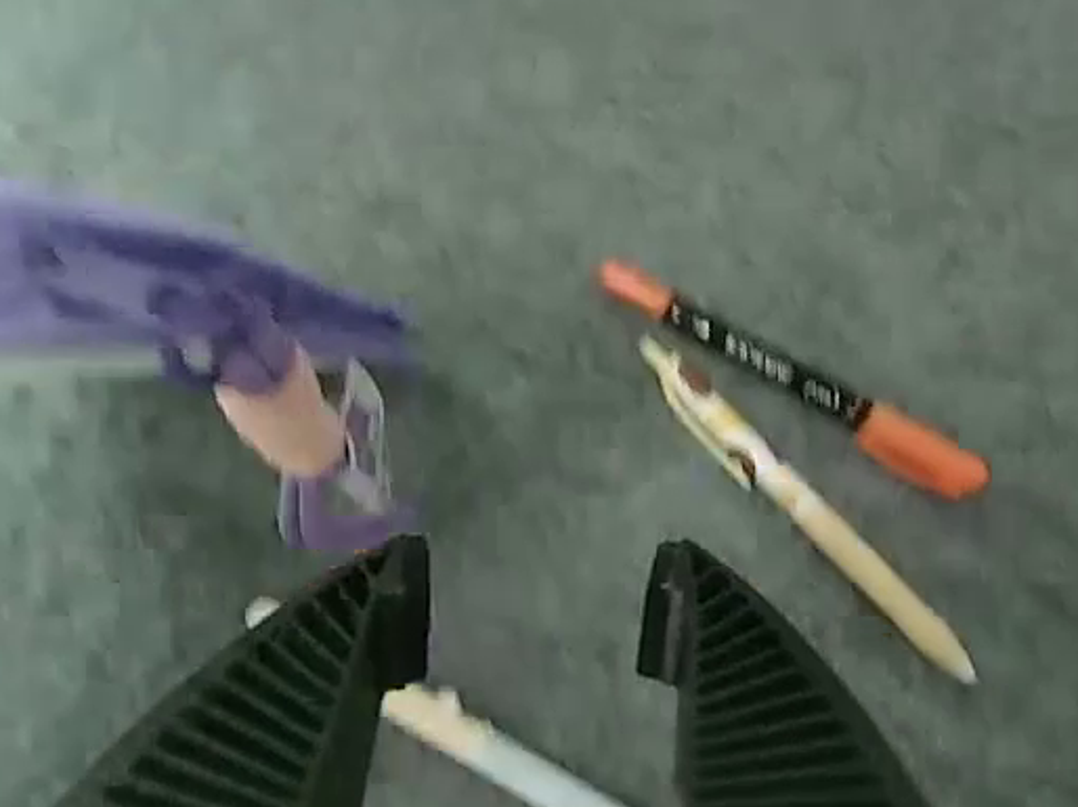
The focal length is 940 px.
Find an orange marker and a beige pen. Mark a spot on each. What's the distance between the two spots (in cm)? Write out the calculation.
Orange marker: pixel (793, 380), depth ~ 30.9 cm
Beige pen: pixel (804, 510), depth ~ 29.6 cm
Gap in the image plane ~ 4.1 cm
Depth gap = 30.9 - 29.6 = 1.3 cm
Straight-line distance = sqrt(gap in the image plane**2 + depth gap**2) = sqrt(4.1**2 + 1.3**2) = 4.3 cm
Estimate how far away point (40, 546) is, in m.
0.298
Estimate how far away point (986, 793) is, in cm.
27.7
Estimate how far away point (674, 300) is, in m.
0.318
